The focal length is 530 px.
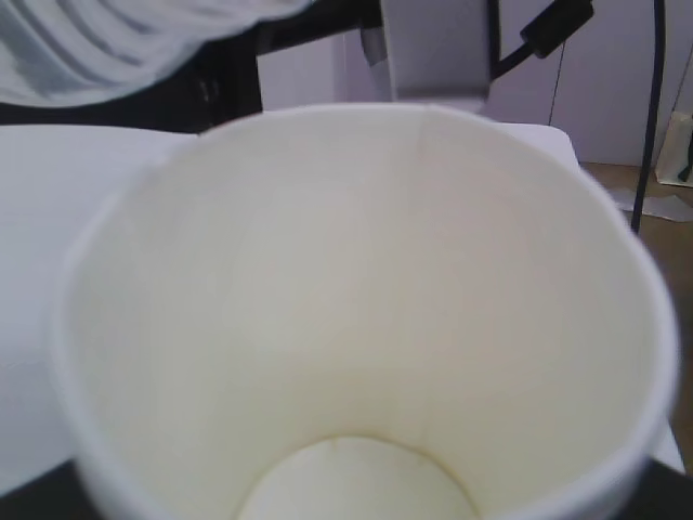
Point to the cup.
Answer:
(357, 325)

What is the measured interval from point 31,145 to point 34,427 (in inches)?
14.36

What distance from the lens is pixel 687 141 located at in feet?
5.57

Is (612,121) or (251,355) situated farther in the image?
(612,121)

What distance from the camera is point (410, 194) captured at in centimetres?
10.0

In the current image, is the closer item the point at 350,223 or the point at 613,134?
the point at 350,223

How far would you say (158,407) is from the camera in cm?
8.1

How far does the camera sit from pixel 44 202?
0.41m

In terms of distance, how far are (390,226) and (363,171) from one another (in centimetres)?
1.3

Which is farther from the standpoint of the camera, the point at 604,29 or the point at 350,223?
the point at 604,29

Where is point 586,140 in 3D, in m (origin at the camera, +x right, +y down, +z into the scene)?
(0.765, -0.326, 1.712)

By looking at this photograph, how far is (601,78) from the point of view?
159.9 cm

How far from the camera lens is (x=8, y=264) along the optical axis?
34.1 centimetres

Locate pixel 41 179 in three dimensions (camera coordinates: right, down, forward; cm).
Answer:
(-25.5, -5.3, 44.9)

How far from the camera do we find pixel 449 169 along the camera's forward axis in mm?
95

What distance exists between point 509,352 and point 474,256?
1.8 cm

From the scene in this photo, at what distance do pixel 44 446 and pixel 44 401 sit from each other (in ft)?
0.09

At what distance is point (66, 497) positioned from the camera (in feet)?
0.21
